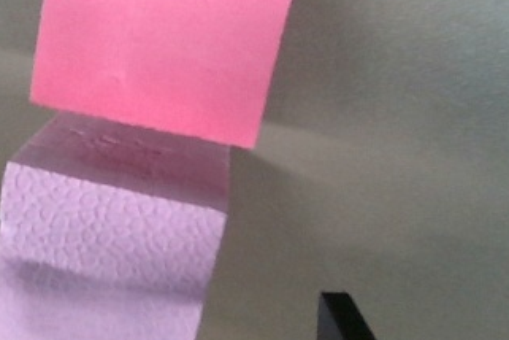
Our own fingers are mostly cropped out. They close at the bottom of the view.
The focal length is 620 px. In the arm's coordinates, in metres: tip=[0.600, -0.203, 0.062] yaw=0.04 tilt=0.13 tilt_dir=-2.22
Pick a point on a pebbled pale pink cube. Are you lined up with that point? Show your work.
Pebbled pale pink cube: at (105, 277)
Spot straight below the gripper: (139, 316)
Gap right in the image ≈ -0.009 m
Gap up in the image ≈ 0.012 m
Image right, in the arm's axes = (cos(yaw), sin(yaw)) = (cos(0.04), sin(0.04)) = (0.999, 0.040)
Image up, in the arm's axes = (-sin(yaw), cos(yaw)) = (-0.040, 0.999)
Move = gap right * image right + gap up * image up = -0.009 * (0.999, 0.040) + 0.012 * (-0.040, 0.999) = (-0.009, 0.012) m
New position = tip + move = (0.600, -0.203) + (-0.009, 0.012) = (0.591, -0.191) m
Length of the move = sqrt((-0.009)^2 + 0.012^2) = 0.015 m
Lined up (within 0.02 m)? 0.015 < 0.02, so yes
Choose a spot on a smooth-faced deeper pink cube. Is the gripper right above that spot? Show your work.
Smooth-faced deeper pink cube: at (167, 7)
Spot straight below the gripper: (139, 316)
Gap right in the image ≈ 0.009 m
Gap up in the image ≈ 0.084 m
Image right, in the arm's axes = (cos(yaw), sin(yaw)) = (cos(0.04), sin(0.04)) = (0.999, 0.040)
Image up, in the arm's axes = (-sin(yaw), cos(yaw)) = (-0.040, 0.999)
Move = gap right * image right + gap up * image up = 0.009 * (0.999, 0.040) + 0.084 * (-0.040, 0.999) = (0.006, 0.084) m
New position = tip + move = (0.600, -0.203) + (0.006, 0.084) = (0.606, -0.119) m
Length of the move = sqrt(0.006^2 + 0.084^2) = 0.084 m
Lined up (within 0.02 m)? 0.084 >= 0.02, so no
